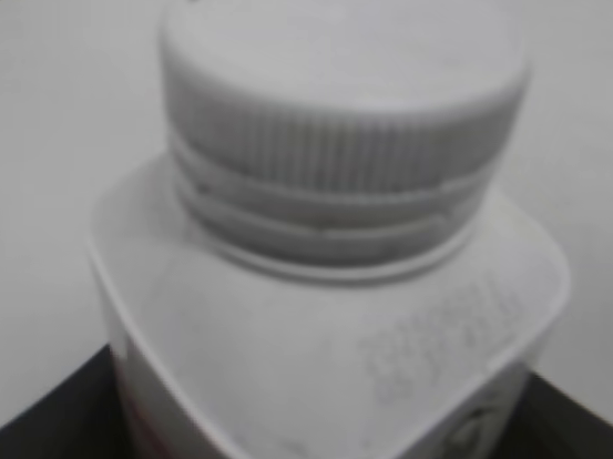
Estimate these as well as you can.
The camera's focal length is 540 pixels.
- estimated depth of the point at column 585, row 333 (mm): 174
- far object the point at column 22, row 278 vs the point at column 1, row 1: point at column 1, row 1
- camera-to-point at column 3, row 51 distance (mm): 315
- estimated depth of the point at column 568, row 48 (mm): 333
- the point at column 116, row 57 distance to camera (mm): 318
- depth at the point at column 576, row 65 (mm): 316
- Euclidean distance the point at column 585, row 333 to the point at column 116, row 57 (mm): 279
